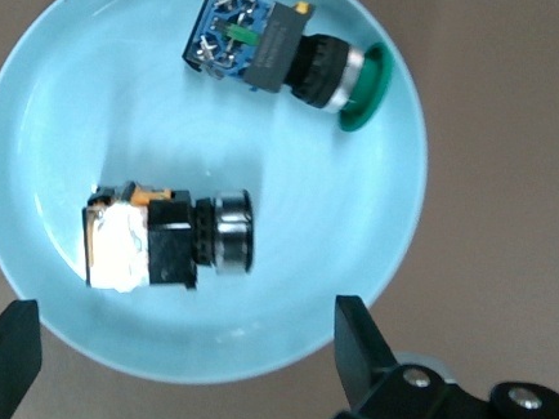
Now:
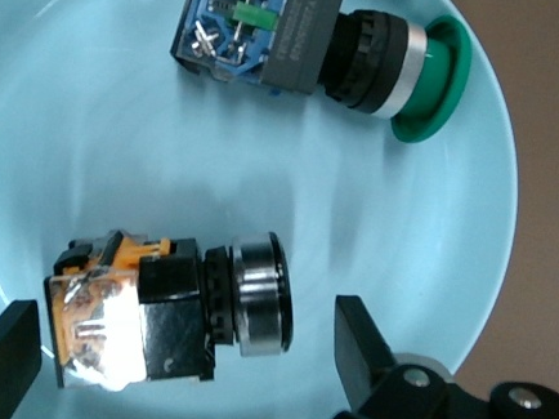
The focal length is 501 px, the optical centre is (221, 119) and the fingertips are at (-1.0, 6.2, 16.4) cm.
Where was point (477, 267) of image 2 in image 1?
[393, 226]
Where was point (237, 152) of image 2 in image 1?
[224, 130]
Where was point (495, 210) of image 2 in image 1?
[408, 184]
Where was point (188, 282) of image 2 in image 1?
[183, 218]
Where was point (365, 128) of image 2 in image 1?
[318, 118]
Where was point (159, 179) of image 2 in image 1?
[165, 145]
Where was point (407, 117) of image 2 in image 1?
[348, 113]
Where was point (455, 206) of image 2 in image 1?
[381, 180]
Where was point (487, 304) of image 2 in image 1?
[399, 254]
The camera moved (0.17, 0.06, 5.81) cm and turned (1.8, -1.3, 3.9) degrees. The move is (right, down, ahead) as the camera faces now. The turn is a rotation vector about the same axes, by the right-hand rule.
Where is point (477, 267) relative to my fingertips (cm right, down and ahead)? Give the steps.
Match in image 1: (393, 226)
Lens distortion: small
With the camera's turn undone = (393, 226) rotated by (-1.8, 1.3, -3.9) degrees = (415, 231)
Parallax in x = 415 - 477 = -62 px
Pixels from centre = 415 - 221 = 194 px
Depth = (focal length · move right - pixels from centre · move ahead) / parallax = (501 · 0.17 - 194 · 5.81) / (-62) = (85.17 - 1127.14) / (-62) = -1041.97 / (-62) = 16.8 cm
Right of the camera = (x - centre x) · depth / focal length = (477 - 221) · 16.8 / 501 = 8.6 cm
Down from the camera = (y - centre y) · depth / focal length = (267 - 119) · 16.8 / 501 = 5.0 cm
From the fingertips = (right, down, depth) - fingertips = (8.6, 5.0, 16.8) - (-1.0, 6.2, 16.4) = (9.6, -1.2, 0.4) cm
If I closed now, would that point be between the fingertips? no
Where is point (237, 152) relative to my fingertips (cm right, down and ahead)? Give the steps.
Match in image 1: (224, 130)
Lens distortion: small
With the camera's turn undone = (224, 130) rotated by (-1.8, 1.3, -3.9) degrees = (237, 145)
Parallax in y = 145 - 152 = -7 px, too small to triangulate
Estimated depth ≈ 16.2 cm
Right of the camera = (x - centre x) · depth / focal length = (237 - 221) · 16.2 / 501 = 0.5 cm
Down from the camera = (y - centre y) · depth / focal length = (152 - 119) · 16.2 / 501 = 1.1 cm
From the fingertips = (right, down, depth) - fingertips = (0.5, 1.1, 16.2) - (-1.0, 6.2, 16.4) = (1.5, -5.1, -0.2) cm
If I closed now, would that point be between the fingertips? no
